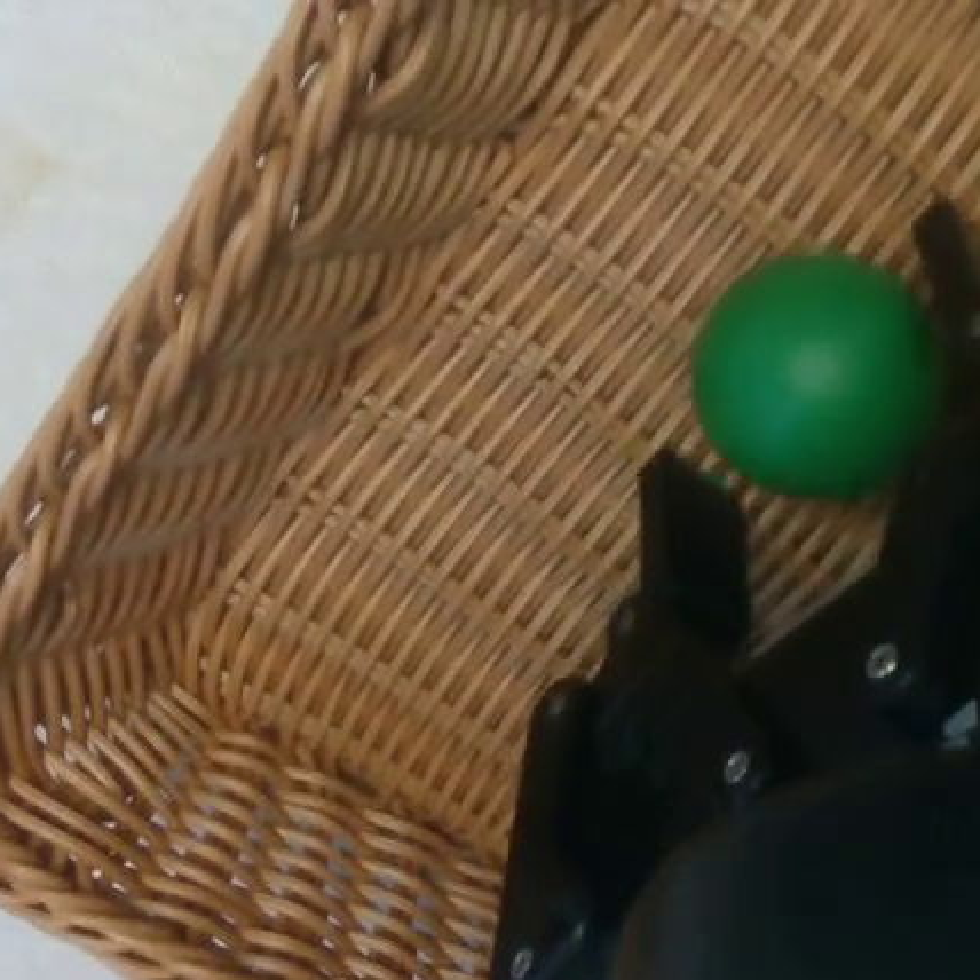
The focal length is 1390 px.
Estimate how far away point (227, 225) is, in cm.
20.9
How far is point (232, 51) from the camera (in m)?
0.262
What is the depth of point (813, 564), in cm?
28.8
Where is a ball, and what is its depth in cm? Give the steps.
Location: (816, 374)
Edges: (816, 255), (816, 498)
Span in the image = 498 - 255 = 243 px
Physical span ~ 4.2 cm
Distance from the camera = focal length * physical span / span in the image = 1390 * 4.2 / 243 = 24.0 cm
